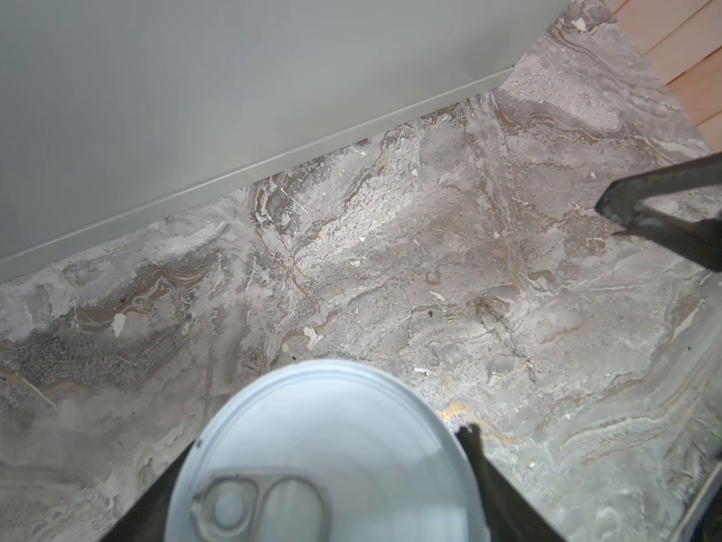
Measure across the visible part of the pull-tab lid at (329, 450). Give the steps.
Physical size ~ 6.7 cm
Opposite edges: (190, 450), (462, 450)
Size in the image = 462 - 190 = 272 px
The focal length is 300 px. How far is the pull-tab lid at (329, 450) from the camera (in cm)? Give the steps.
Distance = focal length * physical size / size in the image = 300 * 6.7 / 272 = 7.4 cm
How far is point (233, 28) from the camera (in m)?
0.12
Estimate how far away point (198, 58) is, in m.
0.12
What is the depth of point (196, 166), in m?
0.17
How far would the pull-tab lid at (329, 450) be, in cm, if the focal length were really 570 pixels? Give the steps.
Distance = focal length * physical size / size in the image = 570 * 6.7 / 272 = 14.0 cm
